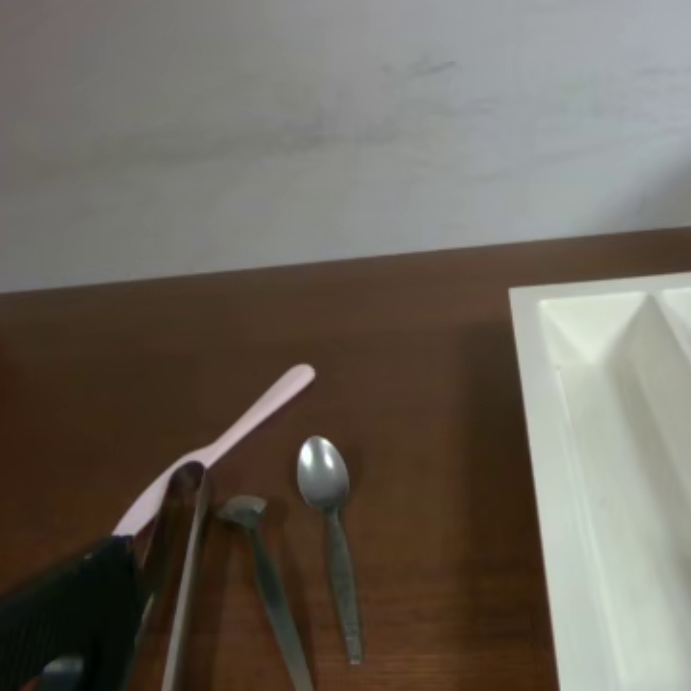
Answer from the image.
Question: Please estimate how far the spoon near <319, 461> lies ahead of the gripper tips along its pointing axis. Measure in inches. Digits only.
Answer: 7.9

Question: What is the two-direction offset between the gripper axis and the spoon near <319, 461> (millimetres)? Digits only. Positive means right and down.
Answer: -64, 128

